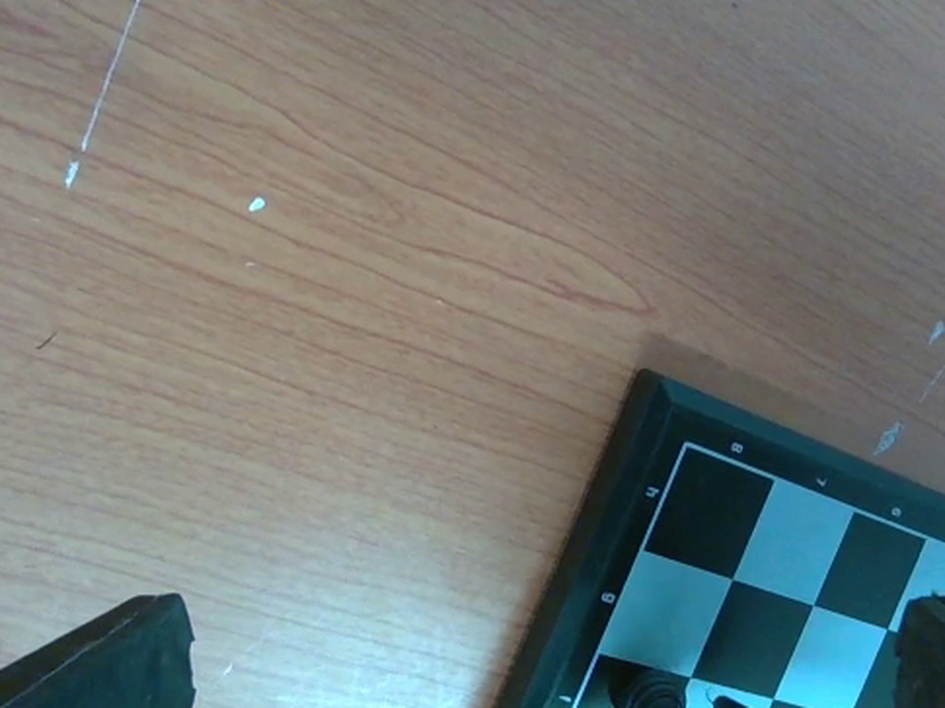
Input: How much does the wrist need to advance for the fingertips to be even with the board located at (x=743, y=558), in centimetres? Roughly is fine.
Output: 11cm
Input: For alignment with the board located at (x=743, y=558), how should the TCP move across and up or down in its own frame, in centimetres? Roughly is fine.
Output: 6cm to the right; 7cm down
